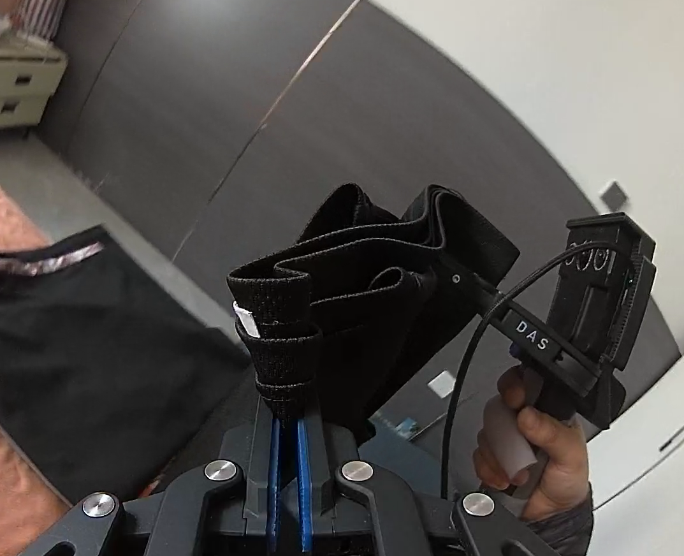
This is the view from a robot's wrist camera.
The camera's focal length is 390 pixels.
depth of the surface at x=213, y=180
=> approx. 119.1 cm
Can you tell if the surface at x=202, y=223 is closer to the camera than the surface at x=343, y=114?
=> no
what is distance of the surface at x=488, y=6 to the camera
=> approx. 90.2 cm
